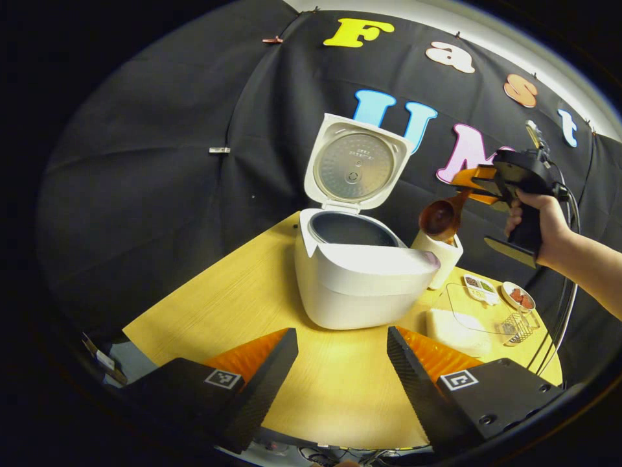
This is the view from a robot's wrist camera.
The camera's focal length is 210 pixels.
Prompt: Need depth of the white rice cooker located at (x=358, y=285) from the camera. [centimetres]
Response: 27.0

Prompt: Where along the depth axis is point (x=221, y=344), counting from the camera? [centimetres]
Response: 27.5

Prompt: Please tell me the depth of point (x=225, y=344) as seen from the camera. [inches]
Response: 10.9

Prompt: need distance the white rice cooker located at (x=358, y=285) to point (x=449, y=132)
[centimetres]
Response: 76.7

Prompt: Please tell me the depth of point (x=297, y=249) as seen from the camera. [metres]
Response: 0.445

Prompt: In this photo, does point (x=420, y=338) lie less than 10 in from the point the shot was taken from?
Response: Yes.

